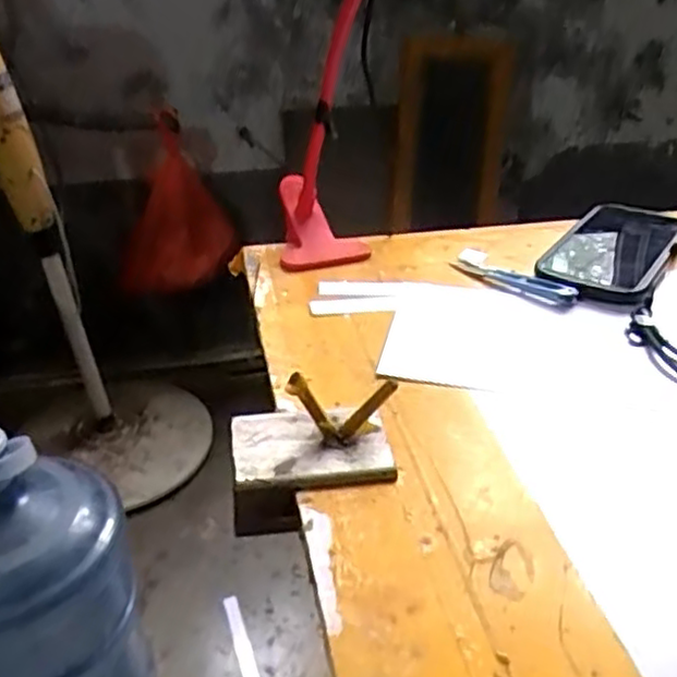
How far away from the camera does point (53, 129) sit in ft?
4.641

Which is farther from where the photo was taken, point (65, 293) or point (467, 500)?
point (65, 293)

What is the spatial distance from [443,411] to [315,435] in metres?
0.079

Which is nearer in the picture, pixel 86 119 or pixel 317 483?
pixel 317 483

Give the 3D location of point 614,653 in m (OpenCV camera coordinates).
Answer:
(0.107, 0.121, 0.290)

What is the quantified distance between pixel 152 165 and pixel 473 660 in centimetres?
135.7

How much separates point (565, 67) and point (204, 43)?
2.825 feet

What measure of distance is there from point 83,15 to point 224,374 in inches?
29.97

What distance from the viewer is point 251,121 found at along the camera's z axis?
1530 mm

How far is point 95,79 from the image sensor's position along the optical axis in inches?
54.95

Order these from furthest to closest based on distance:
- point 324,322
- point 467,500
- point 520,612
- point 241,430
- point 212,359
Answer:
1. point 212,359
2. point 324,322
3. point 241,430
4. point 467,500
5. point 520,612

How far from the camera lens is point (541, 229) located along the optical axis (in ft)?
2.027

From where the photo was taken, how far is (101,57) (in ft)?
4.531

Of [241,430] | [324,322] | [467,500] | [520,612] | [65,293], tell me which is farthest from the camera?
[65,293]

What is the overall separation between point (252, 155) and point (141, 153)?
23.4 cm

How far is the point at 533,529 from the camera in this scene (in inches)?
13.39

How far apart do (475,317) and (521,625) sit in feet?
0.901

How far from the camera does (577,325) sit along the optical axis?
1.678 feet

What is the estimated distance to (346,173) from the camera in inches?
60.68

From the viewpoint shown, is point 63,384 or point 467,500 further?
point 63,384

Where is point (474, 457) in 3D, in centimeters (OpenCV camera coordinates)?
(7.1, 6.2, 38.7)

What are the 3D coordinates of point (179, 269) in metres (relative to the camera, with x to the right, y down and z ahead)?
(-0.344, -0.149, 1.577)

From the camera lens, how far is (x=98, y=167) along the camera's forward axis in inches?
57.21
